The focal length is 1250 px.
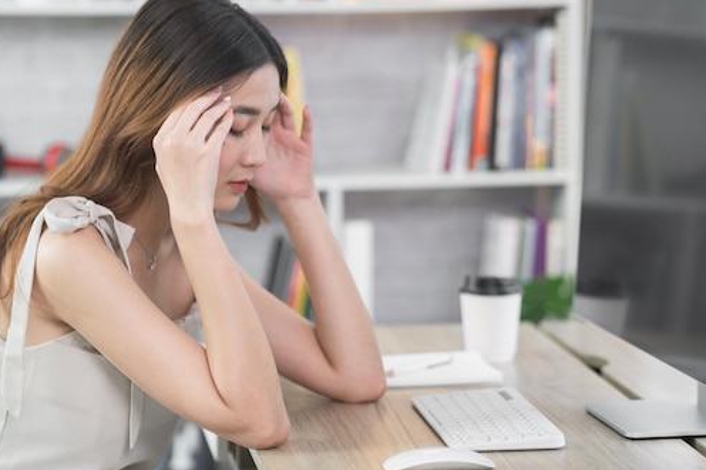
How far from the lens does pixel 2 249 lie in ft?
5.33

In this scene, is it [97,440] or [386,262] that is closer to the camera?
[97,440]

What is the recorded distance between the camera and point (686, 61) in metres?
1.48

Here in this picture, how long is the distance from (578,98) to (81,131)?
4.28 feet

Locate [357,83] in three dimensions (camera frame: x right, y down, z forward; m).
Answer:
(0.01, -0.41, 3.38)

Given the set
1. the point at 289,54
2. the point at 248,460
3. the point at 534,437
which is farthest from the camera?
the point at 289,54

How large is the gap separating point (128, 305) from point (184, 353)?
0.09 m

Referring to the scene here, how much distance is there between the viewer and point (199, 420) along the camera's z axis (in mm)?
1494

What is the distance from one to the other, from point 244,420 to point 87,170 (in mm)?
417

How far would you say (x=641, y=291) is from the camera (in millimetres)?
1627

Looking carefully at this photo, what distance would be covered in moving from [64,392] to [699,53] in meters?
0.87

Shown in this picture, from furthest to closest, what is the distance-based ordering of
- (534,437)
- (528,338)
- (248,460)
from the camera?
(528,338) > (248,460) > (534,437)

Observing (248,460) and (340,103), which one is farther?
(340,103)

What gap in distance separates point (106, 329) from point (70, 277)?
8cm

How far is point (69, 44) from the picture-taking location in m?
3.28

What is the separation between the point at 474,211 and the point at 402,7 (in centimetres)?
67

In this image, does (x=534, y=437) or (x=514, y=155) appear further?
(x=514, y=155)

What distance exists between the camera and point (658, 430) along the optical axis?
153cm

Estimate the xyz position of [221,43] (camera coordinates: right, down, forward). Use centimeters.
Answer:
(-17, -25, 162)

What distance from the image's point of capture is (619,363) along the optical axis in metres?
1.99

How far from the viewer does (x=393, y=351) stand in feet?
6.84

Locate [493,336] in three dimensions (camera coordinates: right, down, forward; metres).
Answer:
(0.22, 0.16, 1.98)

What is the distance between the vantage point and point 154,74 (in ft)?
5.29
